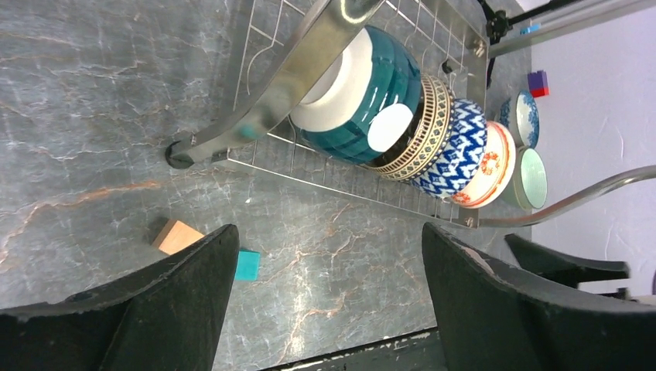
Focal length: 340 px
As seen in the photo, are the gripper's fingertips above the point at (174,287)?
yes
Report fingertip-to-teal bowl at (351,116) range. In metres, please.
0.115 meters
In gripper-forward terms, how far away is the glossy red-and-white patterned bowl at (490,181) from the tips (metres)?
0.163 meters
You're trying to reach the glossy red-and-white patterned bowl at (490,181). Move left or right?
right
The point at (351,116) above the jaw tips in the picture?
yes
